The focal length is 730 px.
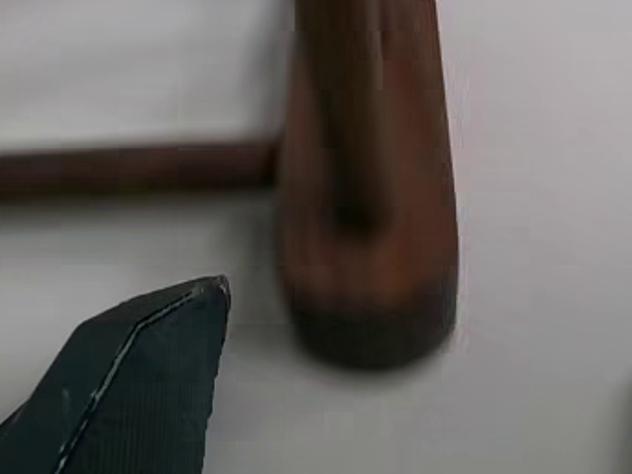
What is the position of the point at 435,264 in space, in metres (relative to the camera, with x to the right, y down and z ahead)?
(0.016, 0.004, 0.095)

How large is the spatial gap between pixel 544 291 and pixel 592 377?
15 mm

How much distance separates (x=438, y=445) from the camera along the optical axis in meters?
0.095

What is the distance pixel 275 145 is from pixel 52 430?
0.066 meters

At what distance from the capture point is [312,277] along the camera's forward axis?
0.314ft

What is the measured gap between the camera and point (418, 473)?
0.305ft

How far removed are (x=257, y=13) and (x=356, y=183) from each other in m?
0.073

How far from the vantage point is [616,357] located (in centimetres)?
9.8

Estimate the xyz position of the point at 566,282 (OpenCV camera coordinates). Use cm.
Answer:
(3.8, 0.7, 10.6)

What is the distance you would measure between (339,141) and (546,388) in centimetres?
4.5

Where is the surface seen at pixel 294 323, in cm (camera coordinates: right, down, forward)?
(-0.3, 1.2, 10.4)

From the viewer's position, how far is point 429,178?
0.103 metres

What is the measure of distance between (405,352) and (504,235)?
1.07 inches

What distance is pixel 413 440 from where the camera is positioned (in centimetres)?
9.5

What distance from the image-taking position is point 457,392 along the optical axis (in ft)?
0.323

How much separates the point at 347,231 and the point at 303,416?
0.026m

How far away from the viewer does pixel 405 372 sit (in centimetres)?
10.1

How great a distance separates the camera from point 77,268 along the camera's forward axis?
117 mm
